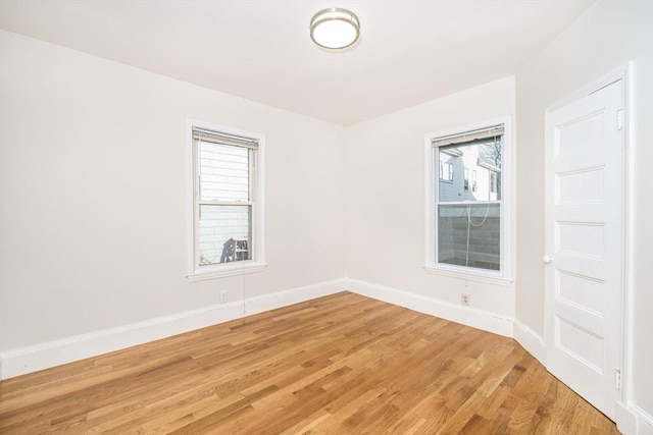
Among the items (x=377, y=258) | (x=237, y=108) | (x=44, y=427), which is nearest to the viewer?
(x=44, y=427)

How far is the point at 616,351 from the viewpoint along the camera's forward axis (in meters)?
1.77

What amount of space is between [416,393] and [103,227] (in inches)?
119

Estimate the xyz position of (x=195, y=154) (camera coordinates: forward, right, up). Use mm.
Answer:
(3283, -1489, 718)

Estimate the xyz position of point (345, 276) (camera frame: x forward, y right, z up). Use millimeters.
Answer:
(4801, 313, -982)

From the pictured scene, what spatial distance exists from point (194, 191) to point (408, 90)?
271cm

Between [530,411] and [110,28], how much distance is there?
4.07 meters

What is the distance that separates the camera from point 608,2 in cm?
183

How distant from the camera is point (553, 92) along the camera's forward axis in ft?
7.77

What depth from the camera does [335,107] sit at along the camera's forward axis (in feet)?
12.9

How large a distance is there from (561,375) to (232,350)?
108 inches

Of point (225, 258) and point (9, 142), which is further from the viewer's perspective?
point (225, 258)

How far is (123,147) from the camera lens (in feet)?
9.16

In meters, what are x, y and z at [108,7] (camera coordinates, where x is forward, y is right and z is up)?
(2.01, -1.52, 1.46)

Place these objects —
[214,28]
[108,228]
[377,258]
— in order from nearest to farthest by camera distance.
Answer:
[214,28]
[108,228]
[377,258]

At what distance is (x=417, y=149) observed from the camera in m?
3.79

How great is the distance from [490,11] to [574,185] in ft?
4.58

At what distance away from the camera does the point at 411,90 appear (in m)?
3.34

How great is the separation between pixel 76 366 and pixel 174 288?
0.96 meters

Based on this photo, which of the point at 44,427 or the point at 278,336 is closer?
the point at 44,427

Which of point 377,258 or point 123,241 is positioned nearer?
point 123,241

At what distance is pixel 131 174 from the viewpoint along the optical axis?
2836 millimetres

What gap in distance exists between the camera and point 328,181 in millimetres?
4602
